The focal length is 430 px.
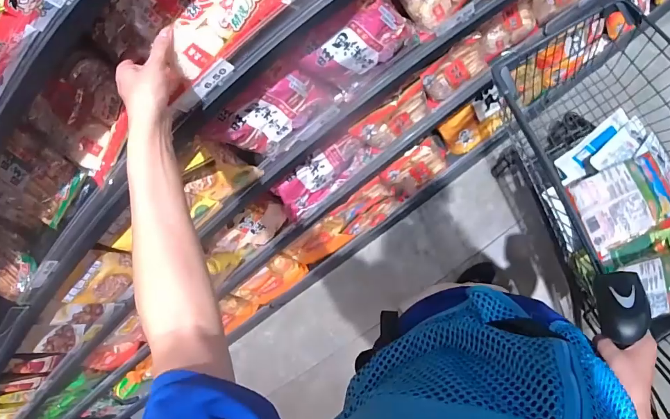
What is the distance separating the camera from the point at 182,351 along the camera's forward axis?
1.122ft

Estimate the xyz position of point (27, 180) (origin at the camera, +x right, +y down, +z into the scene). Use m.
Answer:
(-0.494, -0.046, 0.549)

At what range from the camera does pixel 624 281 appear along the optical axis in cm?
42.0

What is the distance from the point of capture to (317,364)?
54.98 inches

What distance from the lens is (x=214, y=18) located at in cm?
45.0

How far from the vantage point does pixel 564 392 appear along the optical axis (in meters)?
0.255

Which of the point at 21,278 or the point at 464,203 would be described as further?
the point at 464,203

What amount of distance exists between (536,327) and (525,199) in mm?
1033

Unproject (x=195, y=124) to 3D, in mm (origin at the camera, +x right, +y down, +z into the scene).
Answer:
(-197, -118, 566)

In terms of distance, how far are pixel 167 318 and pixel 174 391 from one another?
0.095 metres

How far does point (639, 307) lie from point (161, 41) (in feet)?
2.095

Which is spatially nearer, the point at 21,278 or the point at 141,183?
the point at 141,183

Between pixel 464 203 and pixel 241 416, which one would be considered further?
pixel 464 203

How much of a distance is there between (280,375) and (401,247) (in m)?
0.738

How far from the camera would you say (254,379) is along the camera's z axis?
5.257 ft

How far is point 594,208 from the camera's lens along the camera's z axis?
0.718m

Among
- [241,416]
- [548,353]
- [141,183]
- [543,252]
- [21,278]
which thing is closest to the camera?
[241,416]

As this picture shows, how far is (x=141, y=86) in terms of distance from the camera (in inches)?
16.11

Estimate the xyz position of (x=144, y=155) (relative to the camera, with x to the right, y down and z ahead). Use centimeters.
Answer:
(-19.2, -5.4, 39.7)

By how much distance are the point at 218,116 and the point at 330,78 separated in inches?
7.58

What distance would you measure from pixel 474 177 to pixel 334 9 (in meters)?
1.003

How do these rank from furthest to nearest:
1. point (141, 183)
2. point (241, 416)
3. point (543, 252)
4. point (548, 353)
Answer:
point (543, 252), point (141, 183), point (548, 353), point (241, 416)

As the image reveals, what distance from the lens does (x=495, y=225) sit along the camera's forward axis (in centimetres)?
134.8
